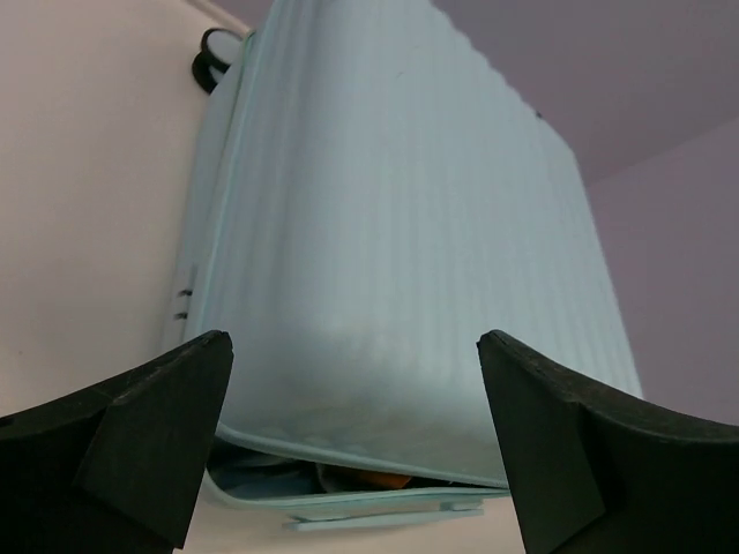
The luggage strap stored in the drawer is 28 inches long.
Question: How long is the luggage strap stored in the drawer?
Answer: The luggage strap is 28 inches long.

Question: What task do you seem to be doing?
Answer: You seem to be opening or closing a suitcase.

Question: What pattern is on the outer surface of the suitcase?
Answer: It has a pattern of parallel raised ridges.

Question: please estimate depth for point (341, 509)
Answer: approximately 12 inches

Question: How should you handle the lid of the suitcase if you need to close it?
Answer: Press it down gently and evenly, making sure nothing is caught along the edge.

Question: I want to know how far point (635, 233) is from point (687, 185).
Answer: approximately 5 inches

